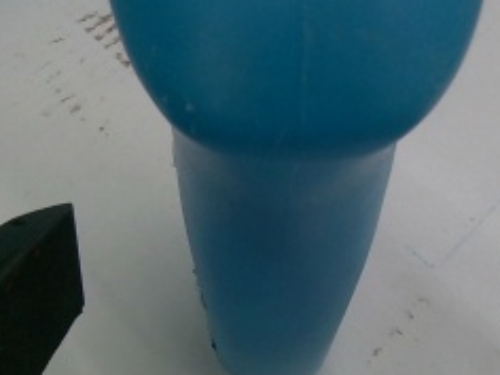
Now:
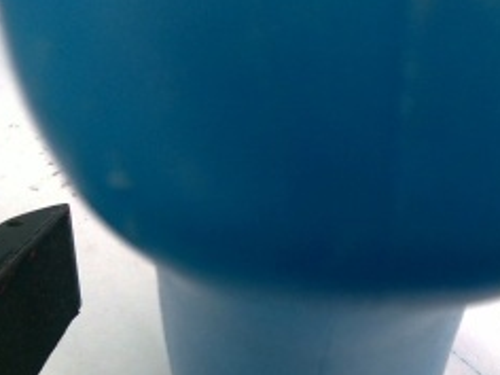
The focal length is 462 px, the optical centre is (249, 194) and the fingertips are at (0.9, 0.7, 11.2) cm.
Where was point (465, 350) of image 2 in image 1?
[417, 245]
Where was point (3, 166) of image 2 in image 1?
[14, 93]
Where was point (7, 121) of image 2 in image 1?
[12, 51]
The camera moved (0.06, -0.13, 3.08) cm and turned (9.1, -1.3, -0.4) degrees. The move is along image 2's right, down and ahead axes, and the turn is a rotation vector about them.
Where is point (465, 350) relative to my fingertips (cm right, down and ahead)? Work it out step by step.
Same point in image 1: (417, 245)
Lens distortion: small
Corrected for the turn = (417, 245) rotated by (-9.1, 1.3, 0.4) degrees = (434, 323)
Disparity in x = 434 - 465 = -31 px
Pixels from centre = 434 - 249 = 185 px
Depth = (focal length · move right - pixels from centre · move ahead) / disparity = (462 · 0.06 - 185 · 3.08) / (-31) = (27.72 - 569.8) / (-31) = -542.08 / (-31) = 17.5 cm
Right of the camera = (x - centre x) · depth / focal length = (465 - 249) · 17.5 / 462 = 8.2 cm
Down from the camera = (y - centre y) · depth / focal length = (350 - 194) · 17.5 / 462 = 5.9 cm
From the fingertips = (right, down, depth) - fingertips = (8.2, 5.9, 17.5) - (0.9, 0.7, 11.2) = (7.3, 5.2, 6.3) cm
Is that point where the fingertips would close? no
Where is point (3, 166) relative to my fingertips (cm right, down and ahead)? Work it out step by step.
Same point in image 1: (14, 93)
Lens distortion: small
Corrected for the turn = (14, 93) rotated by (-9.1, 1.3, 0.4) degrees = (32, 167)
Disparity in x = 32 - 3 = 29 px
Pixels from centre = 32 - 249 = -217 px
Depth = (focal length · move right - pixels from centre · move ahead) / disparity = (462 · 0.06 - (-217) · 3.08) / 29 = (27.72 - (-668.36)) / 29 = 696.08 / 29 = 24.0 cm
Right of the camera = (x - centre x) · depth / focal length = (3 - 249) · 24.0 / 462 = -12.8 cm
Down from the camera = (y - centre y) · depth / focal length = (166 - 194) · 24.0 / 462 = -1.5 cm
From the fingertips = (right, down, depth) - fingertips = (-12.8, -1.5, 24.0) - (0.9, 0.7, 11.2) = (-13.7, -2.2, 12.8) cm
Is that point where the fingertips would close? no
